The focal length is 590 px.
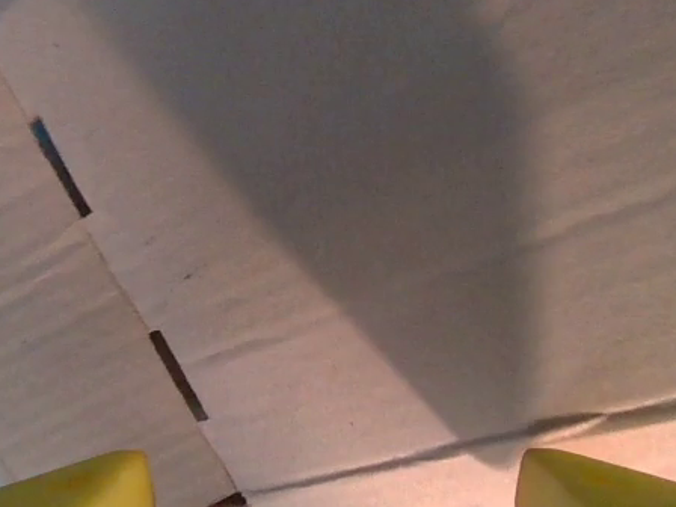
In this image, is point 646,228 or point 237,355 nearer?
point 646,228

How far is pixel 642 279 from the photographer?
0.262 feet

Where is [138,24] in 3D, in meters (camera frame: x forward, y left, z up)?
(0.093, 0.032, 0.036)

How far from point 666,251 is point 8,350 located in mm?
114

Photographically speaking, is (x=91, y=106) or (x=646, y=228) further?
(x=91, y=106)

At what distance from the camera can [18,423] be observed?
11.5 centimetres

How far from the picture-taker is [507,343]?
8.9 cm

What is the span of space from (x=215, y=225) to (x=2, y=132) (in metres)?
0.044

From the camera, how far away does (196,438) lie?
0.116 metres

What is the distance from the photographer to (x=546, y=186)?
0.080 metres

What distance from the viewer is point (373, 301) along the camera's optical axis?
0.094m

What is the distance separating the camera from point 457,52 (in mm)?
79

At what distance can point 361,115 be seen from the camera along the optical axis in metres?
0.086

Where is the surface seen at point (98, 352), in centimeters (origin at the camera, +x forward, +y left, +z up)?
(11.3, 4.6, -1.9)

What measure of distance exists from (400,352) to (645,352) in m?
0.035

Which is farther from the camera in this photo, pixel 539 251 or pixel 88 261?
pixel 88 261

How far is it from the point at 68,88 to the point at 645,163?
91 mm

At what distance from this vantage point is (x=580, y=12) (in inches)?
2.88

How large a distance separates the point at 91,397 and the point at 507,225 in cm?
8.5

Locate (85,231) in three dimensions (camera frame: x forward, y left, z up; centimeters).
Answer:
(10.9, 4.7, 0.4)

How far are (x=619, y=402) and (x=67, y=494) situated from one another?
77 mm
